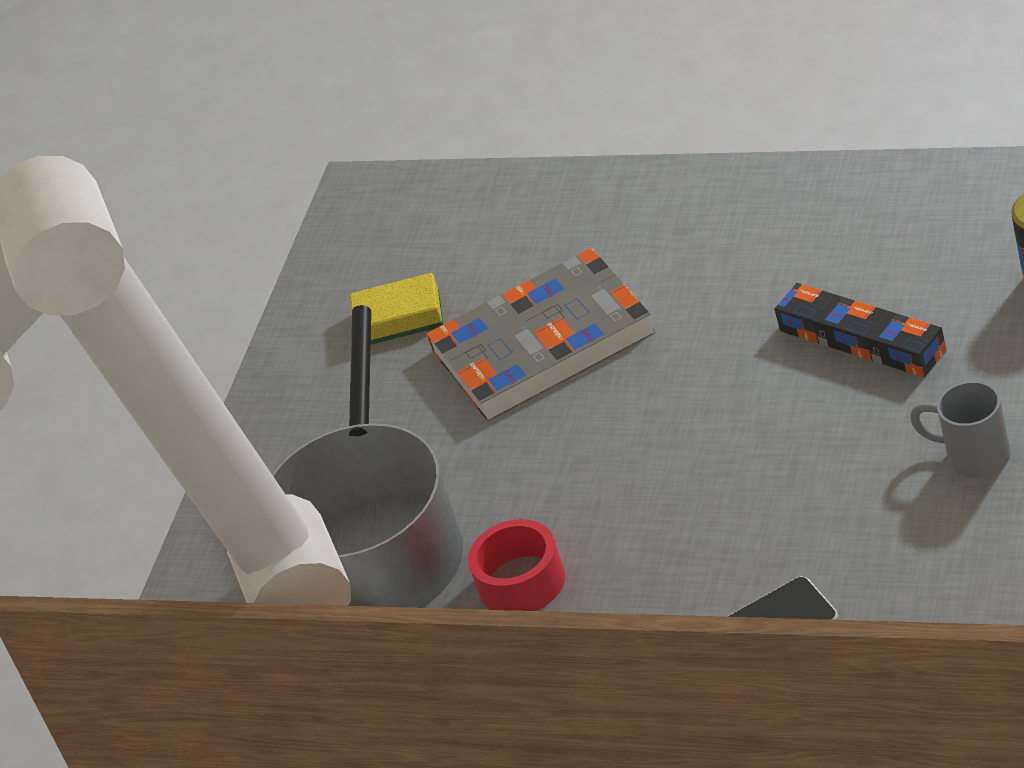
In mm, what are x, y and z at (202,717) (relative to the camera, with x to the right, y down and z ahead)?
(-320, 345, 3345)

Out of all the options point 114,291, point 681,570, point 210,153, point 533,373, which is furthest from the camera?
point 210,153

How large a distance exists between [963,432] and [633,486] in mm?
380

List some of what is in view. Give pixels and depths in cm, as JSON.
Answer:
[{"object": "pot", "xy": [378, 498], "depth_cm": 362.0}]

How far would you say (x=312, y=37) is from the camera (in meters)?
5.723

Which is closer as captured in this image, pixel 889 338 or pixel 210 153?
pixel 889 338

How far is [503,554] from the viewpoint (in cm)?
349.7

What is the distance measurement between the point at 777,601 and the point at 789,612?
2.2cm

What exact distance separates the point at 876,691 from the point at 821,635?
3.43 inches

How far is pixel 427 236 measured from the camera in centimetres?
394.3

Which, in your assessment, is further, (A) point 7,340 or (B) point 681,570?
(B) point 681,570

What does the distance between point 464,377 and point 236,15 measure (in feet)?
7.476

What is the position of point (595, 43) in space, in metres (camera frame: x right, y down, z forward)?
(0.142, -0.580, 5.508)

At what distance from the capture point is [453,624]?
3.129 meters

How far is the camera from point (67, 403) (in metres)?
5.158

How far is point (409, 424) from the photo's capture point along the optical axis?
3705 mm

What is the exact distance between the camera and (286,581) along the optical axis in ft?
10.598

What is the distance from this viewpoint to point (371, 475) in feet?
11.802
